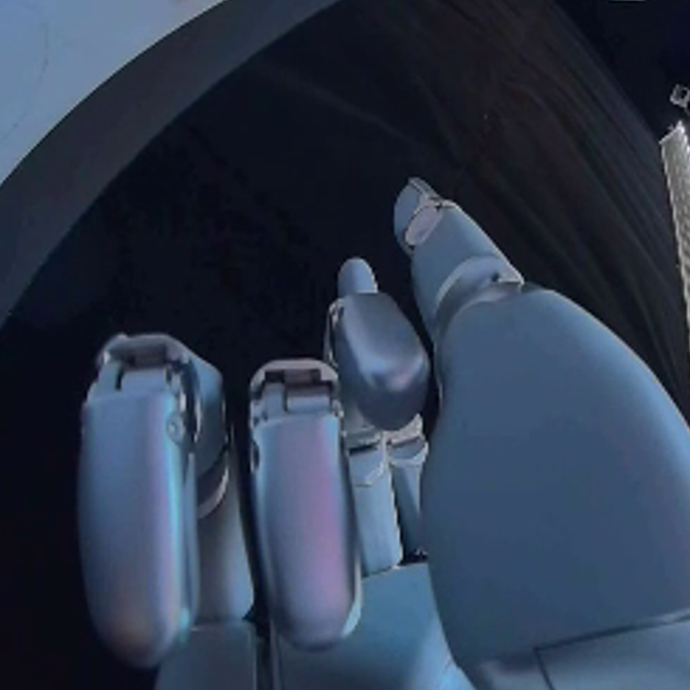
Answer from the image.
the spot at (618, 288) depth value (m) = 0.943
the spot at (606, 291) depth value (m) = 0.897
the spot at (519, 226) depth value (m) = 0.781
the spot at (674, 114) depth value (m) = 1.949
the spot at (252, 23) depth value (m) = 0.344
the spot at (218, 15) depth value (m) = 0.289
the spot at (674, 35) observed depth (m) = 1.633
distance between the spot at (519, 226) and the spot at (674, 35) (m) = 2.580
